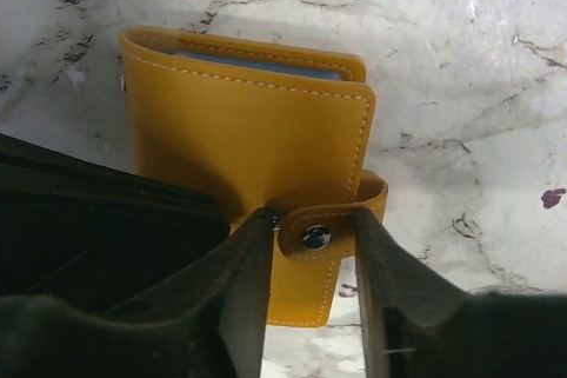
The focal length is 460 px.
What is the forward (approach-axis) distance from the jaw tips to the card holder near (244, 121)? Report lengths in mm. Reply in plain English.
Ignoring sideways offset, the card holder near (244, 121) is ahead of the fingertips along the gripper's pointing direction by 13 millimetres.
Are you pointing at the card holder near (244, 121) closely enough that the miss is under 18 millimetres?
nope
